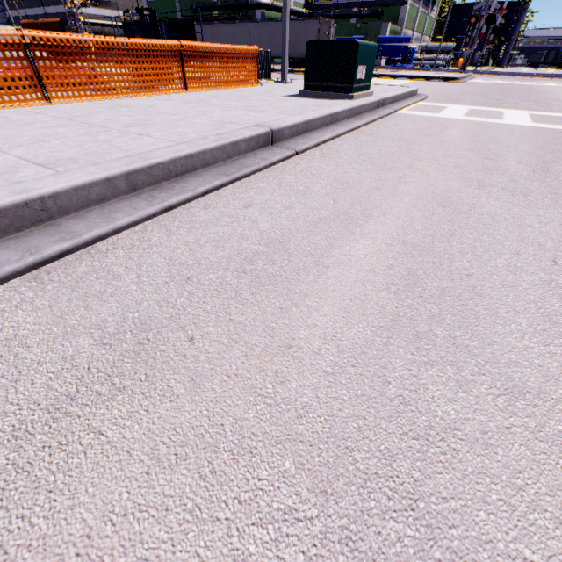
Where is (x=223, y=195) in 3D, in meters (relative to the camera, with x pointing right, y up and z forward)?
(-0.54, 0.81, 2.66)

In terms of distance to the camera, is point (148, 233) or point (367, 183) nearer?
point (148, 233)

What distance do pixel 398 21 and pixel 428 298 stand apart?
6178 centimetres

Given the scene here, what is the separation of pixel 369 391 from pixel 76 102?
23.8 feet

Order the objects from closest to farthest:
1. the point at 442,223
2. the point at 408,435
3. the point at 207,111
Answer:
the point at 408,435
the point at 442,223
the point at 207,111

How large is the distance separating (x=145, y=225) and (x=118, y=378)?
4.49 feet

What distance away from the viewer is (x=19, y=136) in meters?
3.20

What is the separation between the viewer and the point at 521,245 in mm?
2037

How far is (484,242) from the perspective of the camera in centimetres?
205

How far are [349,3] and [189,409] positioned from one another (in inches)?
2455

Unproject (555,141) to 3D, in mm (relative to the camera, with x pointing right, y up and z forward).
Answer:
(4700, 2384, 4812)

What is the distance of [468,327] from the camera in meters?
1.40

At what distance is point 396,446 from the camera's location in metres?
0.96

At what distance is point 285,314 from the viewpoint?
56.6 inches

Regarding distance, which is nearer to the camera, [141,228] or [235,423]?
[235,423]

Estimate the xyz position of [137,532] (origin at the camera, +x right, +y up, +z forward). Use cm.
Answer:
(-39, -69, 77)

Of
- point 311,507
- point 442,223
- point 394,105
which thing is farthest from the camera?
point 394,105

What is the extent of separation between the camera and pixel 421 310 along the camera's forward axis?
1.48 meters

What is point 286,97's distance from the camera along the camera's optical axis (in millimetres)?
7020

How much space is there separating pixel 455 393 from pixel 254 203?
204 cm

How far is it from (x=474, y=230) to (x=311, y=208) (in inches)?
51.2

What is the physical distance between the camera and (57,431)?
973mm
